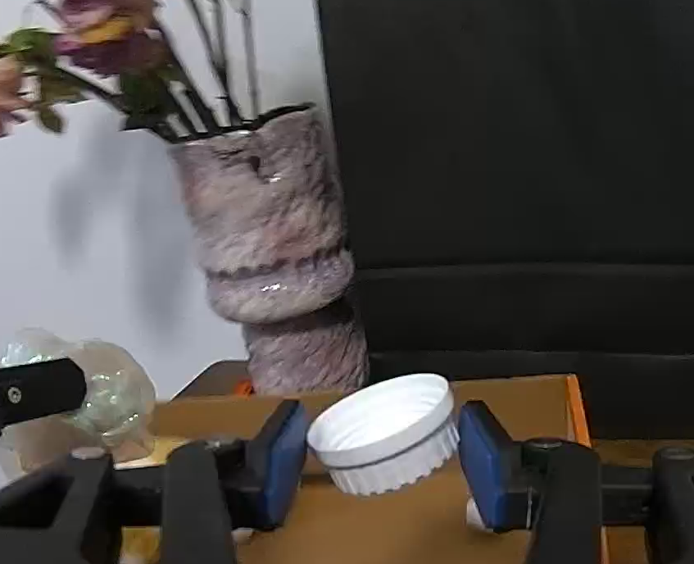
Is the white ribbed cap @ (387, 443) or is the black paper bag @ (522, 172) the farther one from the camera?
the black paper bag
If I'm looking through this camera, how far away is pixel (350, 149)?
396mm
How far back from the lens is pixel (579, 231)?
349mm
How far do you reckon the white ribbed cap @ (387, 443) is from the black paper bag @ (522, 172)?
267mm
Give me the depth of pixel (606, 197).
333mm
